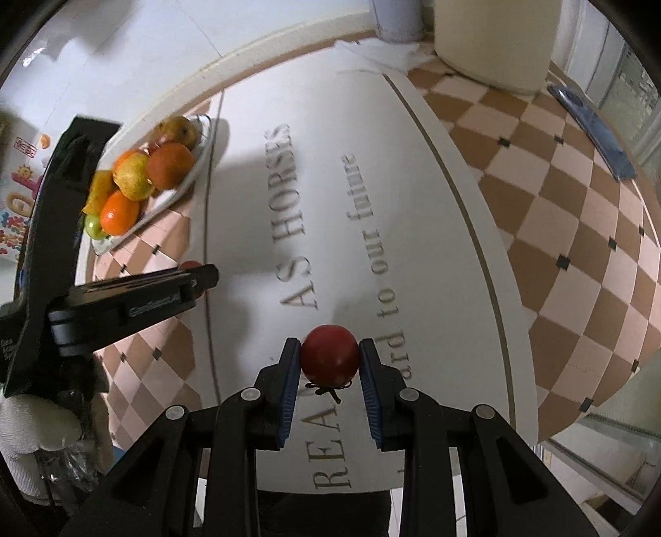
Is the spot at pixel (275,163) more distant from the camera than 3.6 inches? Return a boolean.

true

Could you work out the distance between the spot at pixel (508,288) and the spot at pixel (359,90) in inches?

9.7

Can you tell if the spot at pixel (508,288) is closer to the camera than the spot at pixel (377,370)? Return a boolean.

false

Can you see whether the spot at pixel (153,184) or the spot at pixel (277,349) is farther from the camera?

spot at pixel (153,184)

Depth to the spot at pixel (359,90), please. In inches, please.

8.7

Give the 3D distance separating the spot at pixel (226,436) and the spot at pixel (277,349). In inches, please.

5.2

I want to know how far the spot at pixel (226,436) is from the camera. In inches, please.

2.0

